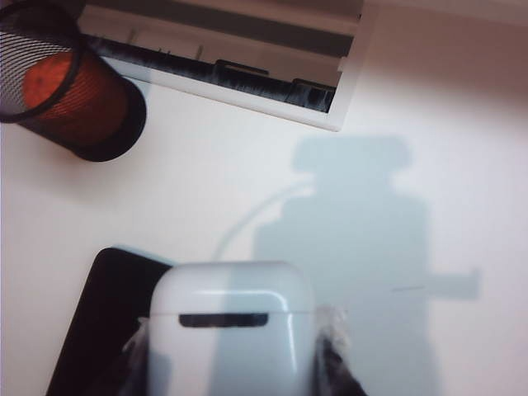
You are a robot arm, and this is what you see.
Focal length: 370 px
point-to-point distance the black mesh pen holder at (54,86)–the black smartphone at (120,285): 15.5 centimeters
